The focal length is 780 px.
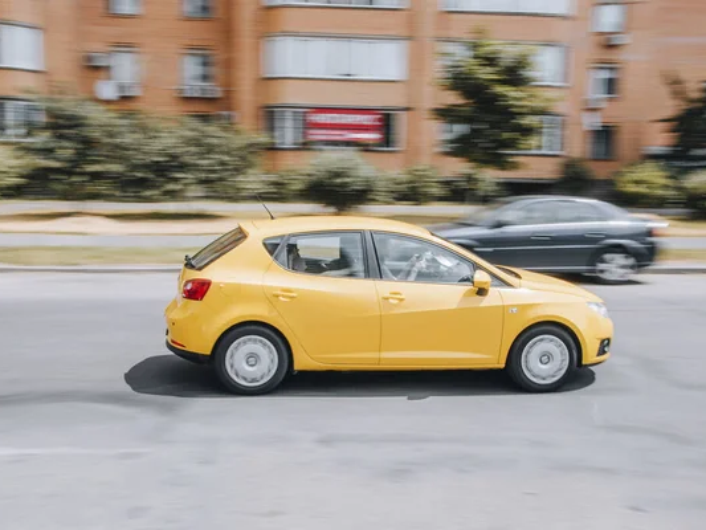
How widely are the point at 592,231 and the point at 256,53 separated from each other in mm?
19698

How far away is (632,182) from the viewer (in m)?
26.5

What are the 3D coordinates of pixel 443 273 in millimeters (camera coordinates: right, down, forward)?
(768, 74, 6686)

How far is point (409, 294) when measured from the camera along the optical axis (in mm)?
6531

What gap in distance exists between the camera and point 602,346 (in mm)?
6856

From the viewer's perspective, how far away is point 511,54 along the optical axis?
19.9m

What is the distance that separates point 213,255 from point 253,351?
95 cm

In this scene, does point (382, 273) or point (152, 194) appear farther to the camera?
point (152, 194)

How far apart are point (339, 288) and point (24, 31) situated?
87.1ft

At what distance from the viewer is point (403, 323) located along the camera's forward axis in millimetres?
6499

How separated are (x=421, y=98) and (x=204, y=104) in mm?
8823

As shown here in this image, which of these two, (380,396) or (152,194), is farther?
(152,194)

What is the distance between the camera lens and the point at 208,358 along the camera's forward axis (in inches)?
256

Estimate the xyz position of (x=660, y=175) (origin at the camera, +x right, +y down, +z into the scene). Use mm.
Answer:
(10262, -2986, 26333)

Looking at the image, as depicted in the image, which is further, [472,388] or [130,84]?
[130,84]

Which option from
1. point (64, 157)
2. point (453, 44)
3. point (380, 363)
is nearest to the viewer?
point (380, 363)

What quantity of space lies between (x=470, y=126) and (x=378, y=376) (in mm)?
14572

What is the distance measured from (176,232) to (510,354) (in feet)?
44.5

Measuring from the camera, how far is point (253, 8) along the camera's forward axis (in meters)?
29.4

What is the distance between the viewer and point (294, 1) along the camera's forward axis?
28727 millimetres

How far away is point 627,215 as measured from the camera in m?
13.4

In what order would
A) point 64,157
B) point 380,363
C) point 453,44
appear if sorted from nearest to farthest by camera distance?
point 380,363 < point 64,157 < point 453,44

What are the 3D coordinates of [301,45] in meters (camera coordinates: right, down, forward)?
(-1.92, -8.13, 28.95)
